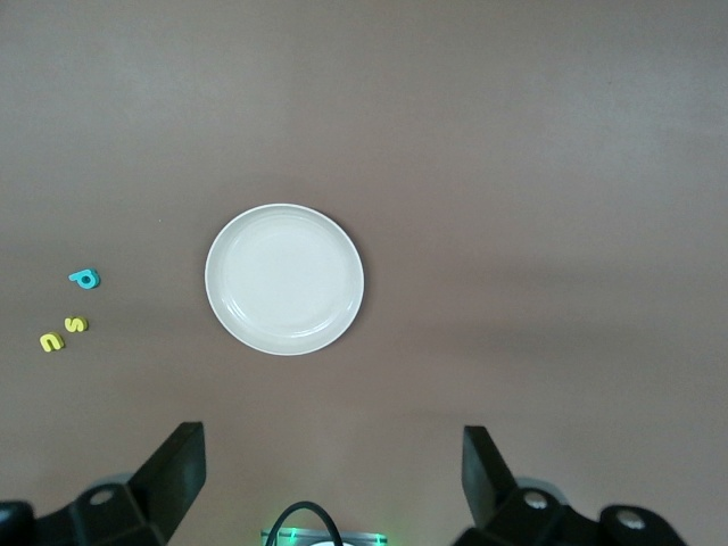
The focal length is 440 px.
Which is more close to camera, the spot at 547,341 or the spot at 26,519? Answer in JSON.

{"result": "spot at 26,519"}

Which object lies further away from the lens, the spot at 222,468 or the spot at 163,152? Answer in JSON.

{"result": "spot at 222,468"}

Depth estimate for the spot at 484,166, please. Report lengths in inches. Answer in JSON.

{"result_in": 21.3}

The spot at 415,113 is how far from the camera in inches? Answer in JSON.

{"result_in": 20.7}

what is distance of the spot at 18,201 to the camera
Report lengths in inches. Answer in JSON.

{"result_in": 21.7}

